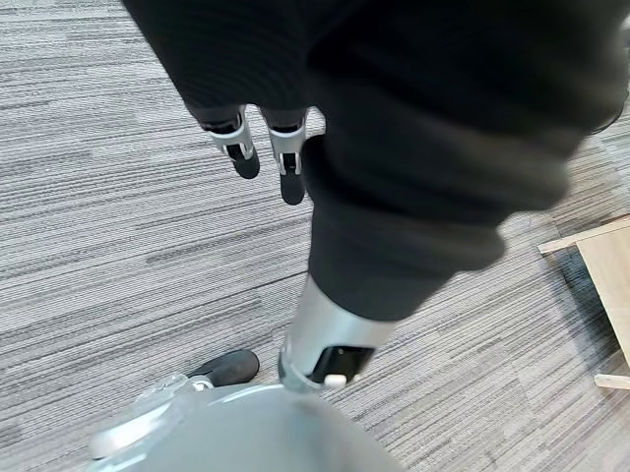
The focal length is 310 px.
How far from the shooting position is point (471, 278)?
2.407 ft

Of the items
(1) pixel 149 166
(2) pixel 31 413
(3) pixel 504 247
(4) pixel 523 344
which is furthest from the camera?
(4) pixel 523 344

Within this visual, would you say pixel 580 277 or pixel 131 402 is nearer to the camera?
pixel 131 402

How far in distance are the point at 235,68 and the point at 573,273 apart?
1072mm

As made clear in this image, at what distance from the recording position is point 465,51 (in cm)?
4.1

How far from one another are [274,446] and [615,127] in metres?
1.610

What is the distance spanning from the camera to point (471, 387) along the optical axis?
66.2 cm

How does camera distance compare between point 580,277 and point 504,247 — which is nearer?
point 504,247

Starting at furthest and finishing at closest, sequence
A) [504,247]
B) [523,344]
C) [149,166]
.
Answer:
[523,344] > [149,166] > [504,247]

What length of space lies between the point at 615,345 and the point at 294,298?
91.7 centimetres

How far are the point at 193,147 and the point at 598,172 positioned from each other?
1.237m

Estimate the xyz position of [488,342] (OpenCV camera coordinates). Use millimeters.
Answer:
(381, 203, 706)

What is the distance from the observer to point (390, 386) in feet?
1.979

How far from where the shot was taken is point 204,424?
5.48 inches

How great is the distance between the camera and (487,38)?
0.040 metres

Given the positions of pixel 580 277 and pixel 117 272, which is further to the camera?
pixel 580 277

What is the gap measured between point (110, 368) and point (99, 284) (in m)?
0.138

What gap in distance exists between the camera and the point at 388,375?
23.93 inches

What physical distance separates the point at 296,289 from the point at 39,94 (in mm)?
587

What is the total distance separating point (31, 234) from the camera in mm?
503

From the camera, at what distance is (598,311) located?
0.855 meters

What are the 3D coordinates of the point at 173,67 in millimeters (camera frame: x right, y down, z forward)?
(-32, -41, 67)

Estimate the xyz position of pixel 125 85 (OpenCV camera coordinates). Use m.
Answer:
(-0.374, -0.323, 0.586)
